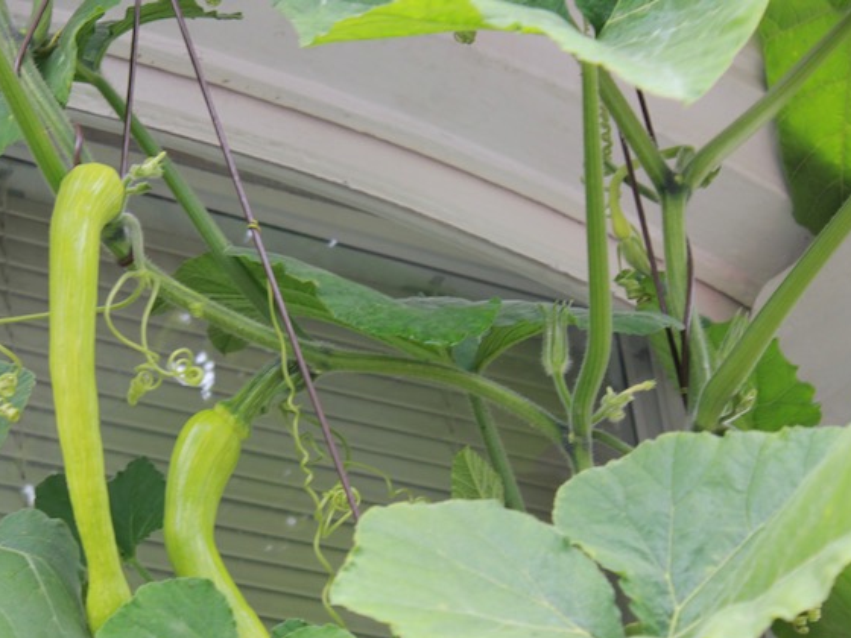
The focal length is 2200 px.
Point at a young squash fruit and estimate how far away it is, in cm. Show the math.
Location: (78, 368)
Edges: (78, 167), (96, 628)
Size in the image = √((96 - 78)² + (628 - 167)²) = 461 px
Real size ≈ 27.3 cm
Distance = focal length · real size / size in the image = 2200 · 27.3 / 461 = 130.3 cm
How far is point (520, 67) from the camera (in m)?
1.952
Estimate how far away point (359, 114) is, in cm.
197.4
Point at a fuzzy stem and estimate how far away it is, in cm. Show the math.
Location: (359, 359)
Edges: (140, 265), (563, 426)
Size in the image = √((563 - 140)² + (426 - 265)²) = 453 px
Real size ≈ 30.8 cm
Distance = focal length · real size / size in the image = 2200 · 30.8 / 453 = 149.6 cm
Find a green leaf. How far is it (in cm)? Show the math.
Location: (380, 307)
Edges: (175, 275), (667, 325)
Size in the image = √((667 - 175)² + (325 - 275)²) = 495 px
Real size ≈ 32.1 cm
Distance = focal length · real size / size in the image = 2200 · 32.1 / 495 = 142.7 cm
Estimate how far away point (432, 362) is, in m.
1.540
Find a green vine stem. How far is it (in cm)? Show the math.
Location: (596, 274)
Edges: (584, 468), (596, 67)
Size in the image = √((596 - 584)² + (468 - 67)²) = 401 px
Real size ≈ 25.2 cm
Distance = focal length · real size / size in the image = 2200 · 25.2 / 401 = 138.3 cm
